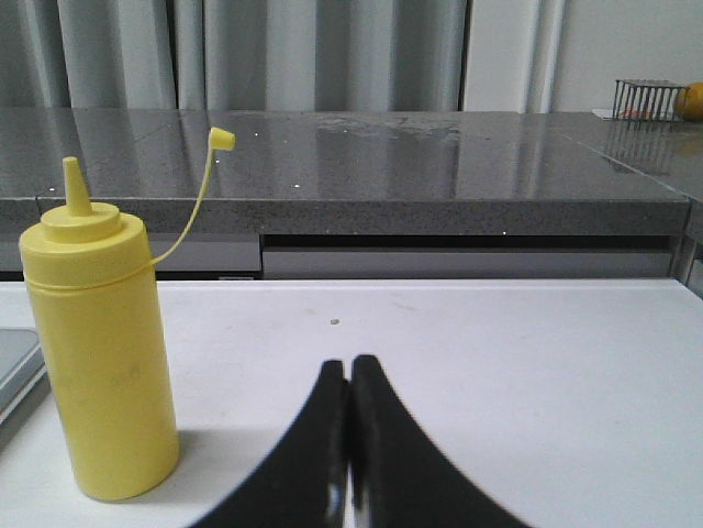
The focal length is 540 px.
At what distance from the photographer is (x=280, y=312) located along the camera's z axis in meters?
0.534

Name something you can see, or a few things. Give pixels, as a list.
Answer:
- wire basket (650, 98)

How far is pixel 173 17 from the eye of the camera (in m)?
1.083

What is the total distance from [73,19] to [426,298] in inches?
36.73

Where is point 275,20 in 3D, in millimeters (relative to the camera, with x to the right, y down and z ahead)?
(-148, -469, 1106)

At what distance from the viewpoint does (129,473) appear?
32.0cm

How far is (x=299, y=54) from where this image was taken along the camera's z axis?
3.640ft

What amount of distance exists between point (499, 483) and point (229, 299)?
321 mm

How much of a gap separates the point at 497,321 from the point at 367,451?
1.525 ft

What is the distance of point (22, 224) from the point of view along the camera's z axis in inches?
22.83

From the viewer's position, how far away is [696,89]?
40.32 inches

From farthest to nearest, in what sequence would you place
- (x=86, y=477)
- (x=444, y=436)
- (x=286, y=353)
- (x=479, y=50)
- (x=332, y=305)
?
(x=479, y=50), (x=332, y=305), (x=286, y=353), (x=444, y=436), (x=86, y=477)

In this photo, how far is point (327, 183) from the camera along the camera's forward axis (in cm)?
62.2

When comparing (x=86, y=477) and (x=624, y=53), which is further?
(x=624, y=53)

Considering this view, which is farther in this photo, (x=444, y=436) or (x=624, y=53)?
(x=624, y=53)

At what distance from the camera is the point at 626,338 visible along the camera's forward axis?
19.56 inches

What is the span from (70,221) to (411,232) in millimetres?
361

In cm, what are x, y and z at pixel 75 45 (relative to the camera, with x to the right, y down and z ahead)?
(-53.7, -40.5, 107.6)
